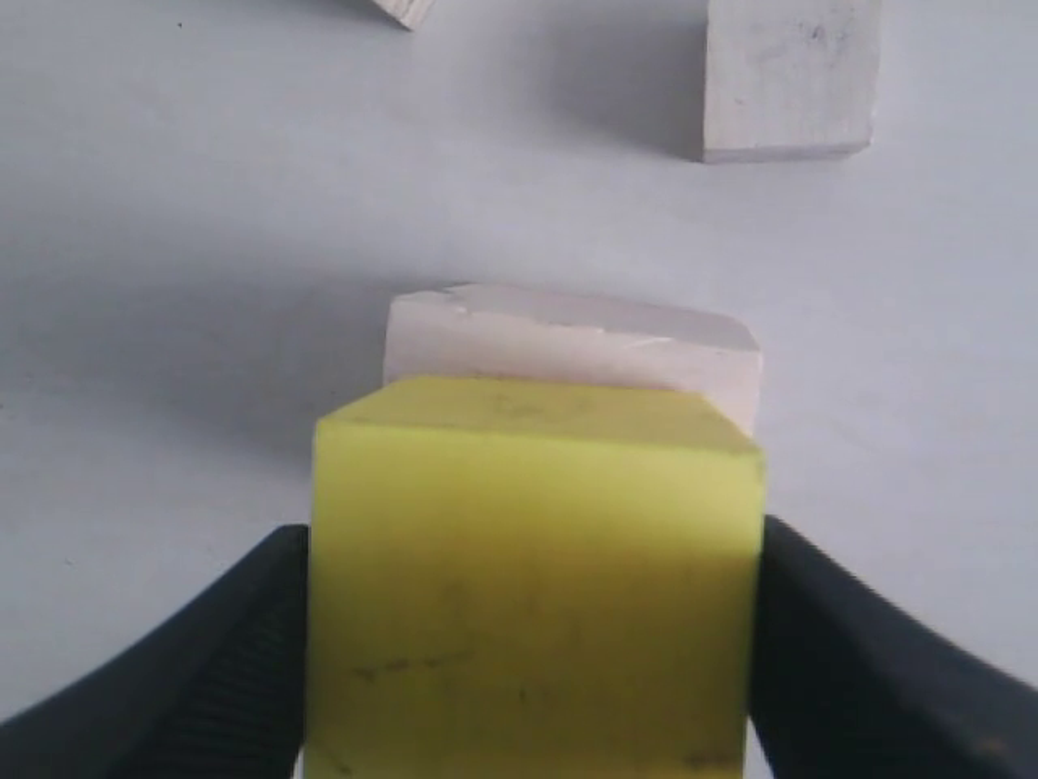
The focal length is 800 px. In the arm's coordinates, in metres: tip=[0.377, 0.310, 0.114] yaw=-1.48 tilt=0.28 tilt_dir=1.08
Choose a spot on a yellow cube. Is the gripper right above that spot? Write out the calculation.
Yellow cube: pixel (536, 568)
Spot straight below the gripper: (527, 583)
Gap right in the image ~ 0.004 m
Gap up in the image ~ 0.010 m
Image right, in the arm's axes = (cos(yaw), sin(yaw)) = (cos(-1.48), sin(-1.48)) = (0.091, -0.996)
Image up, in the arm's axes = (-sin(yaw), cos(yaw)) = (0.996, 0.091)
Move = gap right * image right + gap up * image up = 0.004 * (0.091, -0.996) + 0.010 * (0.996, 0.091) = (0.010, -0.003) m
New position = tip + move = (0.377, 0.310) + (0.010, -0.003) = (0.387, 0.307) m
Length of the move = sqrt(0.010**2 + (-0.003)**2) = 0.010 m
Lined up (within 0.02 m)? 0.010 < 0.02, so yes
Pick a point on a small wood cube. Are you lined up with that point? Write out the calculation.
Small wood cube: pixel (793, 72)
Spot straight below the gripper: (527, 583)
Gap right in the image ~ 0.041 m
Gap up in the image ~ 0.087 m
Image right, in the arm's axes = (cos(yaw), sin(yaw)) = (cos(-1.48), sin(-1.48)) = (0.091, -0.996)
Image up, in the arm's axes = (-sin(yaw), cos(yaw)) = (0.996, 0.091)
Move = gap right * image right + gap up * image up = 0.041 * (0.091, -0.996) + 0.087 * (0.996, 0.091) = (0.090, -0.033) m
New position = tip + move = (0.377, 0.310) + (0.090, -0.033) = (0.467, 0.277) m
Length of the move = sqrt(0.090**2 + (-0.033)**2) = 0.096 m
Lined up (within 0.02 m)? 0.096 >= 0.02, so no
